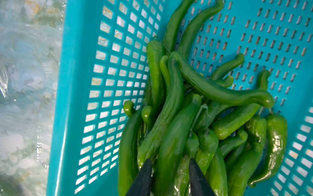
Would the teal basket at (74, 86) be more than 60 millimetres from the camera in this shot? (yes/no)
yes
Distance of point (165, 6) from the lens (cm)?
around 15 centimetres
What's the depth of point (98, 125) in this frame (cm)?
around 12 centimetres
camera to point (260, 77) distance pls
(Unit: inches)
around 5 inches
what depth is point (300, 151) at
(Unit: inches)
around 5 inches
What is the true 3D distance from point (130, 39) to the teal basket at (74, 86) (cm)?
around 7 centimetres
